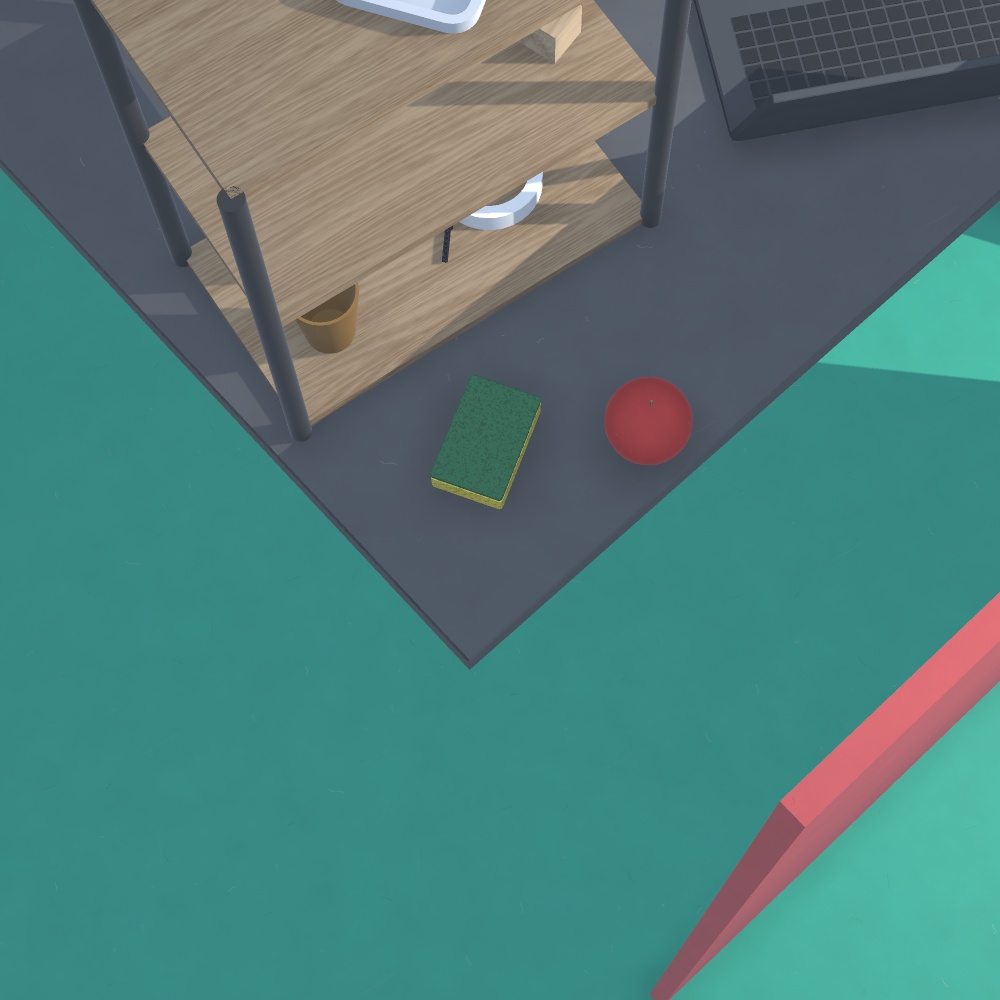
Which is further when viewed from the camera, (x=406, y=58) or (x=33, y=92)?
(x=33, y=92)

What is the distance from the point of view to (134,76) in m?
1.880

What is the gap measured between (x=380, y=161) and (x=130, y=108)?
0.207 metres

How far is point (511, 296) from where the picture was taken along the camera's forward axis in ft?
5.849

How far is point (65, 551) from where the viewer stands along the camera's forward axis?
2413 mm

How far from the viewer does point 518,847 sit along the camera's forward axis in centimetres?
228.1

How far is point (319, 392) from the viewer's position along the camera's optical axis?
1.753m

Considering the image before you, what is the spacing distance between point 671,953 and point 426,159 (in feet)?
3.522

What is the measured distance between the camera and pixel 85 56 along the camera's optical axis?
74.35 inches

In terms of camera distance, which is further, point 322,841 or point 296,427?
point 322,841

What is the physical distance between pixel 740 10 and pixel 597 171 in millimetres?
229

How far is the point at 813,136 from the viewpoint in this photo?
72.76 inches

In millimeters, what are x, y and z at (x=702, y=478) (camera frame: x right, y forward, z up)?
(258, 2434, 27)

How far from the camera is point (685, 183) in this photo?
183.3 centimetres

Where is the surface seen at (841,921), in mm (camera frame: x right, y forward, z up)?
(402, 2247, -496)

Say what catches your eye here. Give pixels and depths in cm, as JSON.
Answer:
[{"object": "laptop", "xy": [842, 50], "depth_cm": 186.5}]

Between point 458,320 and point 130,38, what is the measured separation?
48.5 centimetres

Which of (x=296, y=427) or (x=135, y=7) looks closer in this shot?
(x=135, y=7)
